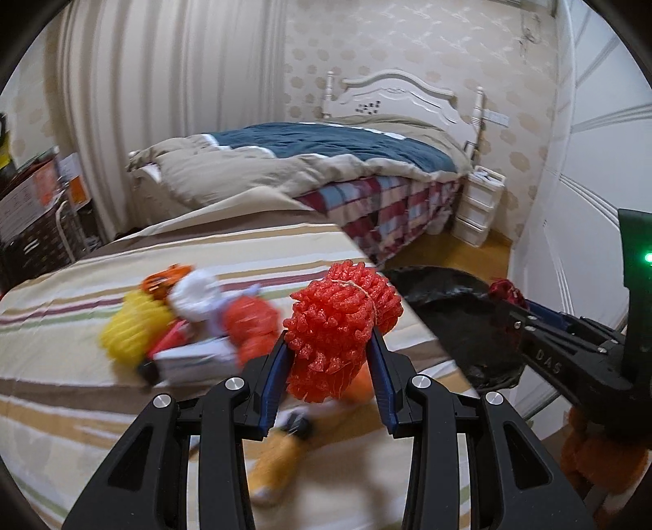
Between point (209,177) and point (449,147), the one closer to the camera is point (209,177).
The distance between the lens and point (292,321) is 0.11 m.
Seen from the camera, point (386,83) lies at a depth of 1.74 m.
